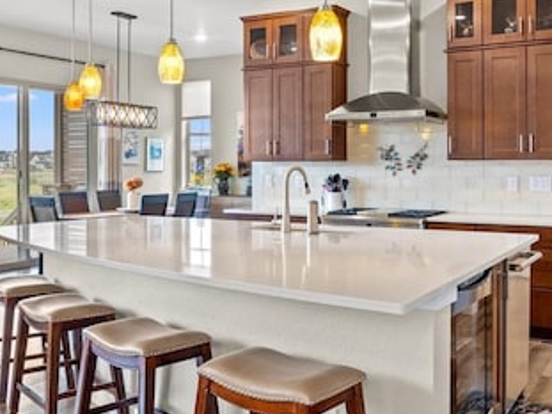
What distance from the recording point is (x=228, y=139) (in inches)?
372

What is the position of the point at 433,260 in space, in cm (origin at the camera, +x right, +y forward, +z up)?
(59, 243, -19)

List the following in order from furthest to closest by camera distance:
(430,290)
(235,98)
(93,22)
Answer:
(235,98), (93,22), (430,290)

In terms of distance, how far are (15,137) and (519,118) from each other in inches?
227

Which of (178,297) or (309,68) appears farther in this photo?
(309,68)

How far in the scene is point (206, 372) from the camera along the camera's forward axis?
209 centimetres

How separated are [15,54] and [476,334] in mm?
6691

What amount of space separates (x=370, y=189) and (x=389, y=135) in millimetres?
516

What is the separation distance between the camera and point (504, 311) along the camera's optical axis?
295 cm

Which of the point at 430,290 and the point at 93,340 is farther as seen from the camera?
the point at 93,340

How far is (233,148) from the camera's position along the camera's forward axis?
9393 millimetres

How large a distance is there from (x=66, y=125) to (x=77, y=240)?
5673 millimetres

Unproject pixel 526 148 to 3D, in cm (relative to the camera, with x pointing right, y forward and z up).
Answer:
(191, 487, 45)

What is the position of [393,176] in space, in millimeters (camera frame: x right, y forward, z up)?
(1049, 5744, 277)

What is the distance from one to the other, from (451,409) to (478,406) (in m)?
0.41

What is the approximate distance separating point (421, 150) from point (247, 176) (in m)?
3.82

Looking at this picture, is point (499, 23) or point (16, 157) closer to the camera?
point (499, 23)

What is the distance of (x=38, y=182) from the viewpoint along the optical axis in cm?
801

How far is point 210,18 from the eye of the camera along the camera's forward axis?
7169 millimetres

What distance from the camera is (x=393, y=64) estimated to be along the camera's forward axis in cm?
538

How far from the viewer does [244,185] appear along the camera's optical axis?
8976 millimetres

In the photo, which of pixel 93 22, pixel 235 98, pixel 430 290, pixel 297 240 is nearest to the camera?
pixel 430 290

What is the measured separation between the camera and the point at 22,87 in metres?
7.75
